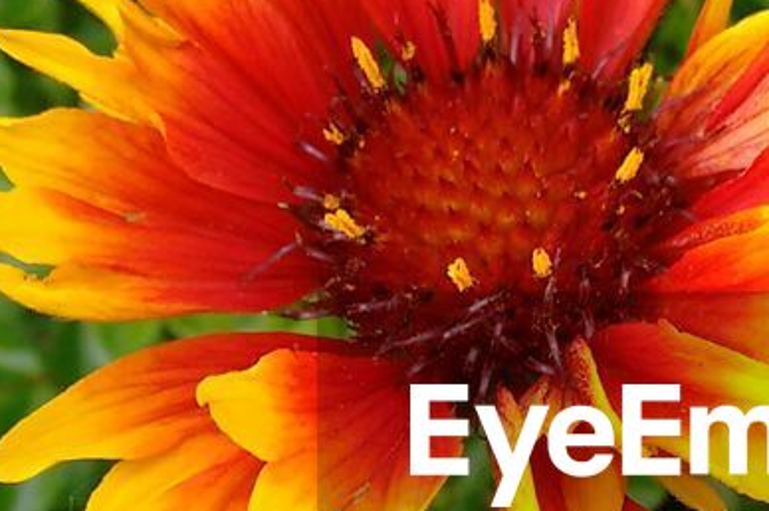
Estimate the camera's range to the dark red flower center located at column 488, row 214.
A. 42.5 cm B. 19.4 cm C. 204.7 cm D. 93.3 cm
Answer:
B. 19.4 cm
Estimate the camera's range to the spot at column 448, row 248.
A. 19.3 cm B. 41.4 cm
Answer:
A. 19.3 cm
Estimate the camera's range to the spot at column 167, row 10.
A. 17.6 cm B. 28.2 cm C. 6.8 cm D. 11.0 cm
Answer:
A. 17.6 cm
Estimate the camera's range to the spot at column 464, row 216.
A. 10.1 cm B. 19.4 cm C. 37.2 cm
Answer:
B. 19.4 cm
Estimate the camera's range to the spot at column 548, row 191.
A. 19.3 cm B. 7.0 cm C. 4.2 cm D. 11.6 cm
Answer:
A. 19.3 cm
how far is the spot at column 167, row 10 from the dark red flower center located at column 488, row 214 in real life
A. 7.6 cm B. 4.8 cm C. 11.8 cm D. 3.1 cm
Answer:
D. 3.1 cm
